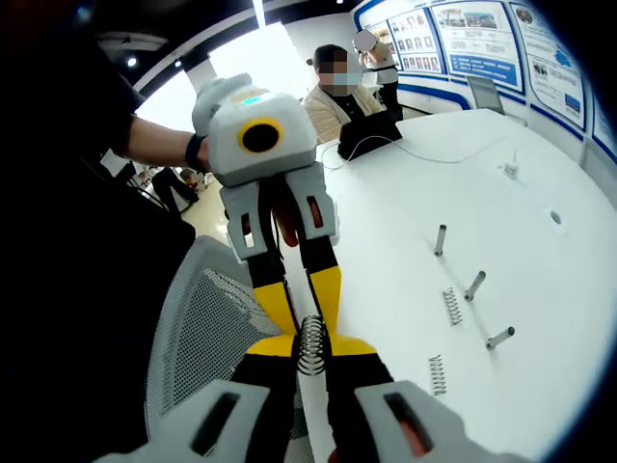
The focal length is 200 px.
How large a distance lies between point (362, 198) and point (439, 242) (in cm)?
20.9

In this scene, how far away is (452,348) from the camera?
7.03 inches

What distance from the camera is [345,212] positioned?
16.24 inches

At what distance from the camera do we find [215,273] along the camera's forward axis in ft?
0.900

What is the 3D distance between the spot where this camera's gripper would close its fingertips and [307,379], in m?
0.152

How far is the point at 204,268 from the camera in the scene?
258 mm

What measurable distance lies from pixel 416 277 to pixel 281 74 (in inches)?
171.38

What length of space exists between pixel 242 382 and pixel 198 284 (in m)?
0.227

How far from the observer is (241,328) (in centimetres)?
26.8

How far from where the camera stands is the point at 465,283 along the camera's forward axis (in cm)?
22.6

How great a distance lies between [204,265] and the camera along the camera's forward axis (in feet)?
0.849

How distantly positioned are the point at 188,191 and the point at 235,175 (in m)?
3.470

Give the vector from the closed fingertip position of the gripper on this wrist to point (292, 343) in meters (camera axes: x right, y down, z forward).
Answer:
(-0.014, -0.007, -0.030)

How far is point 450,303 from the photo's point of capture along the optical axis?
0.716 ft

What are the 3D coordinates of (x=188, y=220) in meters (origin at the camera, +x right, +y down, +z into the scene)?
(-1.897, -0.286, 2.691)

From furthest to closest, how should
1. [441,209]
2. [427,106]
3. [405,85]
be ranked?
1. [405,85]
2. [427,106]
3. [441,209]

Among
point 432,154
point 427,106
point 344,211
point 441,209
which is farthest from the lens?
point 427,106

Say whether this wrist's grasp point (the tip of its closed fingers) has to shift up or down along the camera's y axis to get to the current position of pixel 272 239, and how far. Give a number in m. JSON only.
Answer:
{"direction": "up", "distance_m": 0.061}

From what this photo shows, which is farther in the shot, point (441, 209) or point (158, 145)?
point (441, 209)

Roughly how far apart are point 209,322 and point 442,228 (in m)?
0.341

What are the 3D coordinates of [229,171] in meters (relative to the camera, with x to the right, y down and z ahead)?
(-0.056, -0.046, 0.125)

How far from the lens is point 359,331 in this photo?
24.4 centimetres

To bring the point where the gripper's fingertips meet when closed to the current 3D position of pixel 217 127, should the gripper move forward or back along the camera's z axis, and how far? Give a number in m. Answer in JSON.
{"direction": "back", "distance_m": 0.030}

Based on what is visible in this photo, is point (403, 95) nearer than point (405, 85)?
No

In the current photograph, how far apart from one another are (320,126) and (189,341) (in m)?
0.924

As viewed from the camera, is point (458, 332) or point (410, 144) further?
point (410, 144)

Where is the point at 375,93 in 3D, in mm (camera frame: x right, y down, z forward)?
(674, -1562, 1687)
